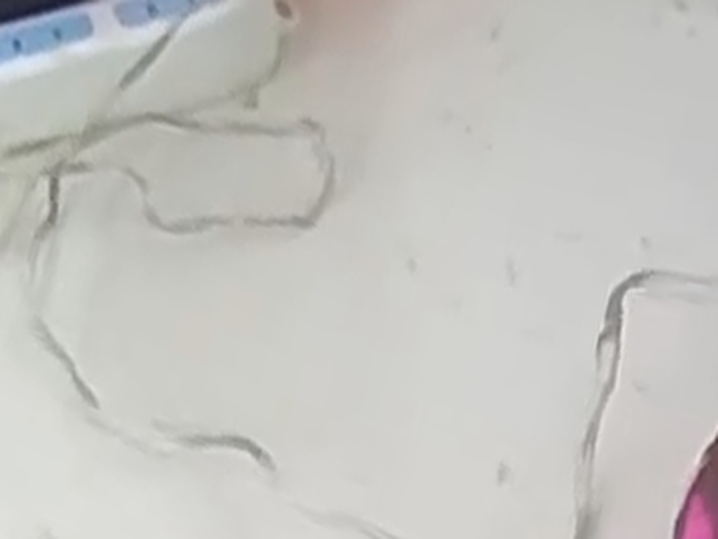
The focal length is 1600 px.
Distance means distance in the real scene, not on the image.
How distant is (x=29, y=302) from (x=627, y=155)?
17.0 centimetres

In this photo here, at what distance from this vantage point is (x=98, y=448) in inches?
15.13

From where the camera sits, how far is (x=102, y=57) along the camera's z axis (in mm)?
480

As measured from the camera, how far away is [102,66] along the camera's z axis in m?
0.481

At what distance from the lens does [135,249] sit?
43.5 cm

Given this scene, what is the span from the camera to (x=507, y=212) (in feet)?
1.447

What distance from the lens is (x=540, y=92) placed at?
1.566ft

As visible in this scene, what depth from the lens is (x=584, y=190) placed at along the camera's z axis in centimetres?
44.6

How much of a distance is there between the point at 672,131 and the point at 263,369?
13.8 cm

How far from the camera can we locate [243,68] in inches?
19.78

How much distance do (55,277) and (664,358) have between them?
0.162 metres

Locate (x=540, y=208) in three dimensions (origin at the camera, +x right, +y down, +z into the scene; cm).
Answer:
(5.0, -1.6, 44.4)

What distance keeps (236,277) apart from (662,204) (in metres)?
0.116

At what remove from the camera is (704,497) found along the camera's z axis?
286 mm

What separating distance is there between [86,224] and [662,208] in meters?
0.157

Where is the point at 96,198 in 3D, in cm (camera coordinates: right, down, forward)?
(-7.3, -2.0, 44.3)

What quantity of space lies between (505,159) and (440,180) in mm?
19

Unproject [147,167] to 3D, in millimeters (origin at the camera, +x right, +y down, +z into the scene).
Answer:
(-59, -28, 451)
